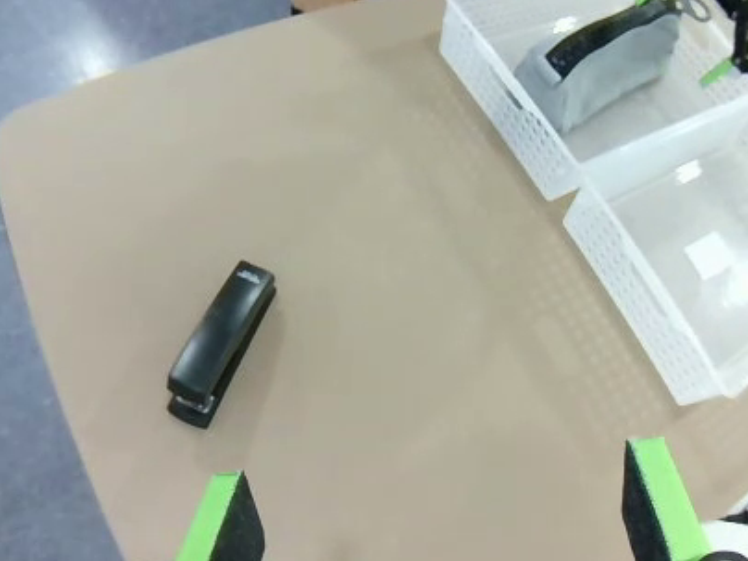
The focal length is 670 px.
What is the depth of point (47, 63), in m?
1.668
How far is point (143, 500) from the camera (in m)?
0.434
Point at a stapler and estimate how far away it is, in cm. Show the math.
Position in the image: (223, 343)
Opposite edges: (178, 419), (255, 267)
Apparent size = √((255 − 178)² + (419 − 267)²) = 170 px
Actual size ≈ 12.0 cm
Depth = focal length × actual size ÷ apparent size = 670 × 12.0 ÷ 170 = 47.3 cm
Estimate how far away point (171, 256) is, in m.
0.510
